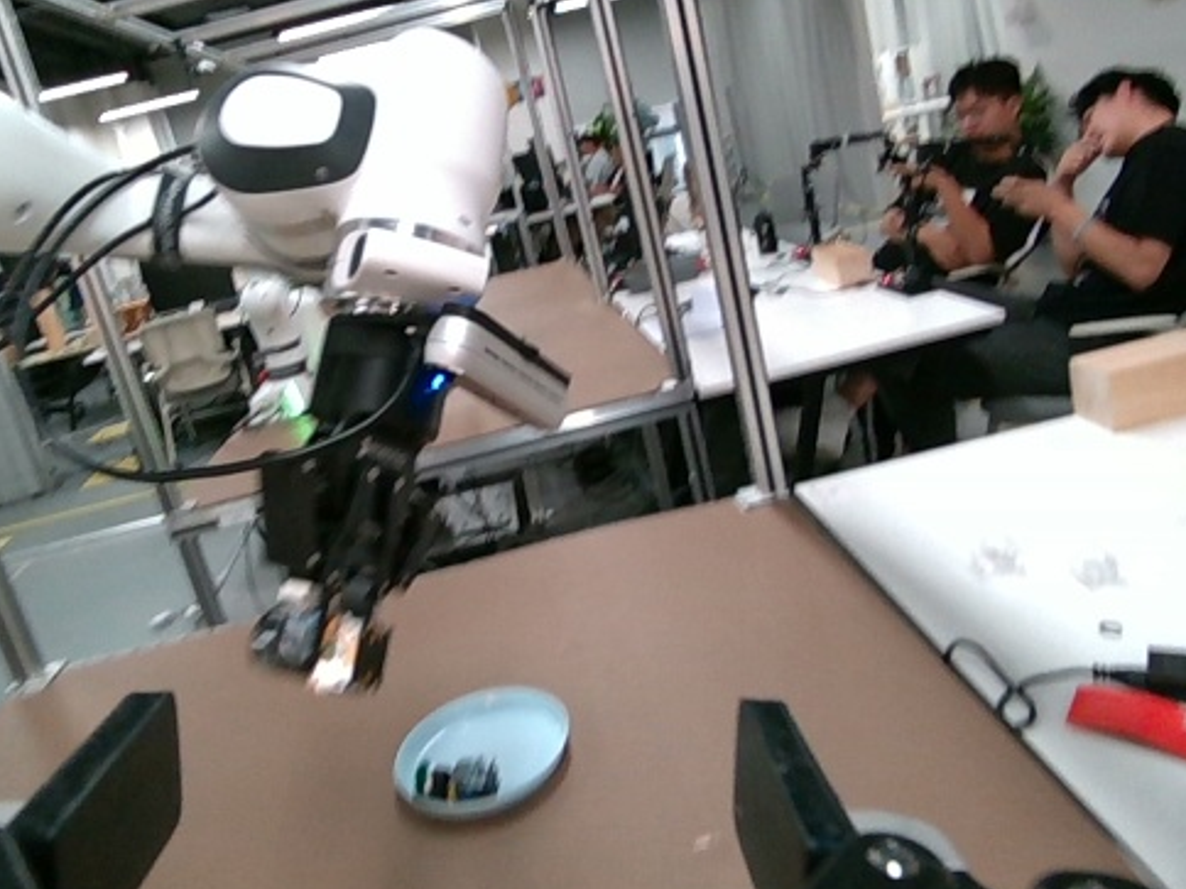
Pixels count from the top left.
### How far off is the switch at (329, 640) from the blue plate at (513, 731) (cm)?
Just about 54.5 cm.

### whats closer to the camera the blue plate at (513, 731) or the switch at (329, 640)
That would be the switch.

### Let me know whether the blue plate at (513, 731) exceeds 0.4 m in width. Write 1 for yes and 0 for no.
0

